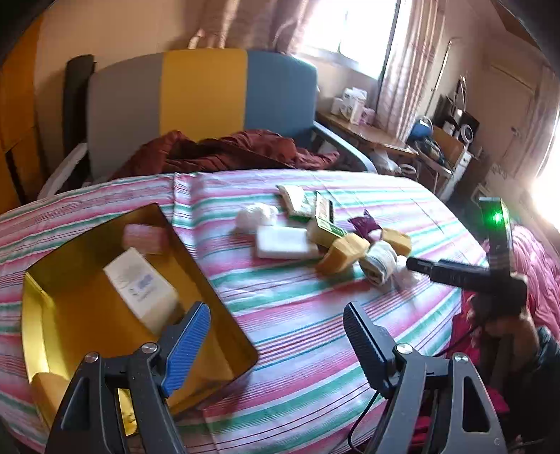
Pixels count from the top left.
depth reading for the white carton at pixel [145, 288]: 19.0 cm
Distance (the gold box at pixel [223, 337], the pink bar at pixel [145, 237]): 17.2 cm
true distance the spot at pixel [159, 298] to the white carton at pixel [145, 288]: 2.2 cm
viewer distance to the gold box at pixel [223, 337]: 22.2 cm
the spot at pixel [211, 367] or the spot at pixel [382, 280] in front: The spot at pixel [211, 367]
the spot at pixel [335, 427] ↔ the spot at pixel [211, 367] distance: 15.4 cm
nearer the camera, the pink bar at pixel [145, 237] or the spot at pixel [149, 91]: The pink bar at pixel [145, 237]
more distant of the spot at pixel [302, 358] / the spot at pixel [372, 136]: The spot at pixel [372, 136]
